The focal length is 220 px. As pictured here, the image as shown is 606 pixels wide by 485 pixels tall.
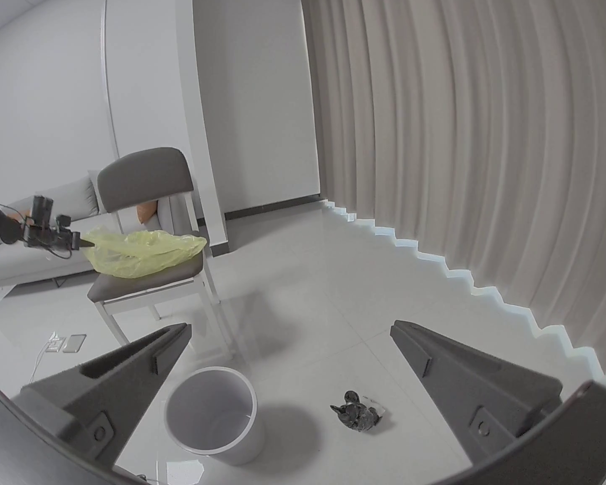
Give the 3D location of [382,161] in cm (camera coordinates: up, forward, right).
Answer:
(55.8, 141.6, 56.2)

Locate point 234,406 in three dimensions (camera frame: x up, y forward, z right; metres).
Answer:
(-0.516, 0.578, -0.202)

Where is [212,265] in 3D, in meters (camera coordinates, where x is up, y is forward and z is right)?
(-0.164, 1.432, -0.625)

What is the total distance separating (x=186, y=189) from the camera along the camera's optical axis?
795 millimetres

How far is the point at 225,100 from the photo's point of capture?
172.2 centimetres

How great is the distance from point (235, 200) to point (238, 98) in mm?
1023

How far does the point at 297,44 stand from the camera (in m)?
1.708

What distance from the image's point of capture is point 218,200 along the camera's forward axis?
1.428 m

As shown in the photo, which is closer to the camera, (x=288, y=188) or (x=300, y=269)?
(x=300, y=269)

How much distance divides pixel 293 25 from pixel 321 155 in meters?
1.467

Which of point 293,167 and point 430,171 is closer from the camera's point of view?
point 430,171

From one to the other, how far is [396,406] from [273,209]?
2053 mm

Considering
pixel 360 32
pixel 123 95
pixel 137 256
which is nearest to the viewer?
pixel 137 256

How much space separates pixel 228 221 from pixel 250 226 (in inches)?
11.85

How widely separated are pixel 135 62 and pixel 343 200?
2.436 m

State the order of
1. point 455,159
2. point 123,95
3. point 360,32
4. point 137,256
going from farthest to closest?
1. point 123,95
2. point 360,32
3. point 455,159
4. point 137,256

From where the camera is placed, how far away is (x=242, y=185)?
2.100 meters

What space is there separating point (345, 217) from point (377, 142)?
79.1cm

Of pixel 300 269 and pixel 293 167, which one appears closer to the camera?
pixel 300 269

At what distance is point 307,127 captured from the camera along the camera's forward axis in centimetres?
211.0

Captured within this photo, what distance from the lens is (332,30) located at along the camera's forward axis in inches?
51.75

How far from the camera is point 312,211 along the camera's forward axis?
2.243 metres

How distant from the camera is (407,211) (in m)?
1.335
